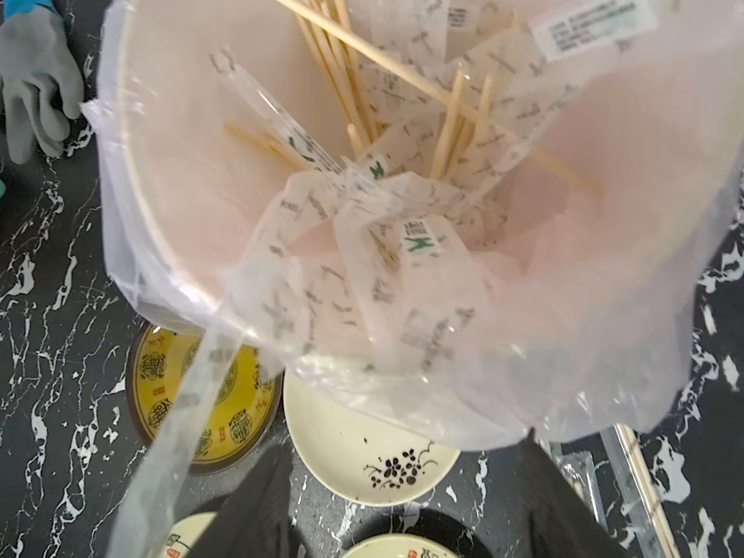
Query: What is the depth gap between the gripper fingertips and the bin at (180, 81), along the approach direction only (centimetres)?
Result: approx. 10.0 cm
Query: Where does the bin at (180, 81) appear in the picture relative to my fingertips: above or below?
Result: above
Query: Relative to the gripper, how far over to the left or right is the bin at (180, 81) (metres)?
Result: left 0.088 m
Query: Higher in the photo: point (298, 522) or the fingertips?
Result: the fingertips
